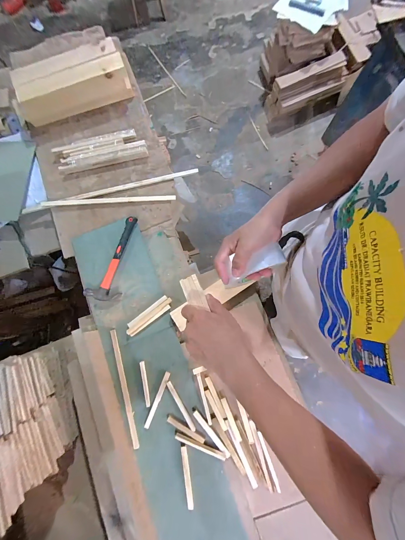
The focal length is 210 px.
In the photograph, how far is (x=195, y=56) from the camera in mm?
1747

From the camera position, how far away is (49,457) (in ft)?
1.671

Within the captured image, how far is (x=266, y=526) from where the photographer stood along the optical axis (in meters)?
0.521

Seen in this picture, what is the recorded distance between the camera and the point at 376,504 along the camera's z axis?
219mm

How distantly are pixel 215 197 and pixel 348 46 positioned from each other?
1.182m

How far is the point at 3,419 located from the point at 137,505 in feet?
1.198

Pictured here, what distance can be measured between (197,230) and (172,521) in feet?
4.307

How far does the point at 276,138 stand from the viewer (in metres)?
1.566

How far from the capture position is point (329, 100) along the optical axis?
1454 mm

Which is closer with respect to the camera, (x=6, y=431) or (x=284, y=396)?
(x=284, y=396)

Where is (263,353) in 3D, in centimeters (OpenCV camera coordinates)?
(16.8, 23.2, 59.4)

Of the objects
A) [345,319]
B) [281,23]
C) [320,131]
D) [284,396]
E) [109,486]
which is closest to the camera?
[345,319]

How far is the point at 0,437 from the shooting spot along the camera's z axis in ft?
1.407

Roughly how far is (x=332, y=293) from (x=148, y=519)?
26.25 inches

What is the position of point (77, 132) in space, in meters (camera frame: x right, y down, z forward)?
(-0.447, -0.492, 0.768)

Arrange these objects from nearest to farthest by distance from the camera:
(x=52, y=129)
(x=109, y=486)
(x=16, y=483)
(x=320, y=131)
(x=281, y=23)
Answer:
(x=16, y=483)
(x=109, y=486)
(x=52, y=129)
(x=281, y=23)
(x=320, y=131)

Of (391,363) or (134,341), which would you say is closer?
(391,363)

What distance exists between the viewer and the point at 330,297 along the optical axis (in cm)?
27.7

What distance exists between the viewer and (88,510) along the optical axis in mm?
591

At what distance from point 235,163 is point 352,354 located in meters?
1.579

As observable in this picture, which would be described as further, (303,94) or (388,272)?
(303,94)

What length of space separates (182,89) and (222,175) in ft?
2.844

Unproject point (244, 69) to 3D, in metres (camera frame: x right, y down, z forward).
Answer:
(0.327, -1.549, 1.661)
